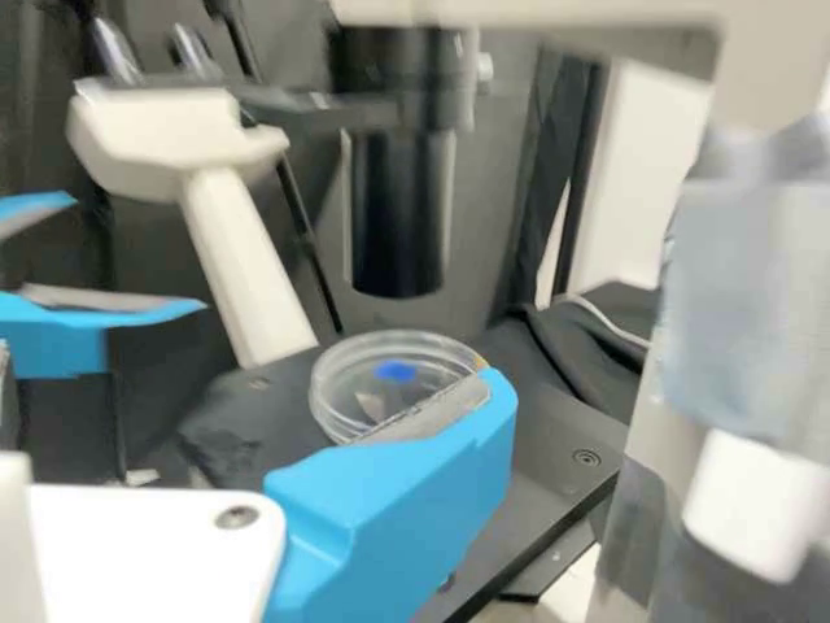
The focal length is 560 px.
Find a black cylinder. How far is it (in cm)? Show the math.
Position in the image: (422, 65)
Edge pixels: (403, 29), (403, 297)
Size in pixels = 297 - 29 = 268 px
Actual size: about 9.9 cm
Depth = focal length * actual size / size in pixels = 560 * 9.9 / 268 = 20.7 cm
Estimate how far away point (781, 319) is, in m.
0.105
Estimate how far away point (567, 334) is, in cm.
75.7
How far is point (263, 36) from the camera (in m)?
0.728
